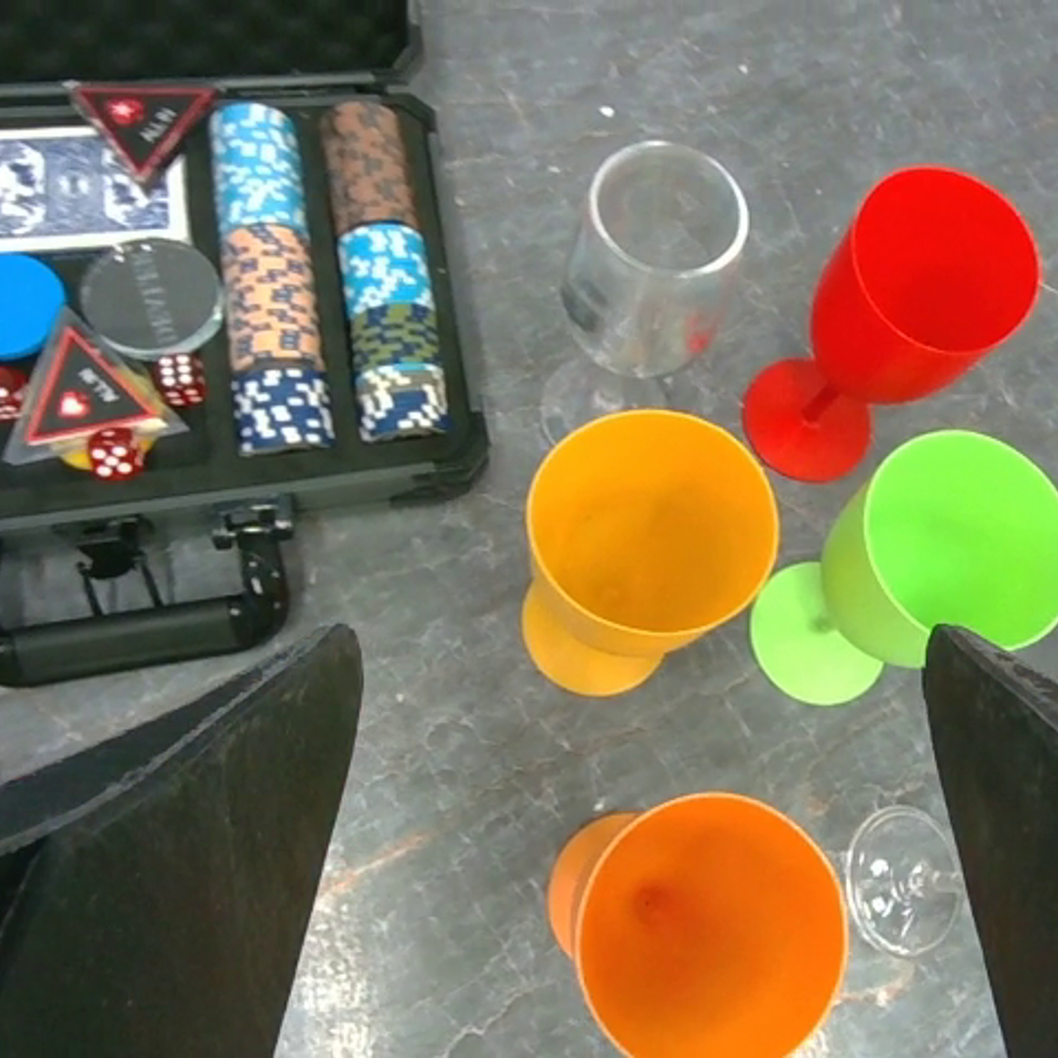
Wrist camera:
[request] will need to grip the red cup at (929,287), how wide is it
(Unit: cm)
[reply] approx. 6.8 cm
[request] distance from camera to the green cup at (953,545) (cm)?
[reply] approx. 40.7 cm
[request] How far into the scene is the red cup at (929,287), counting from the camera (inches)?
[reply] approx. 17.1 in
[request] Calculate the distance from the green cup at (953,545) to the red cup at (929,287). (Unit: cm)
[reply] approx. 12.0 cm
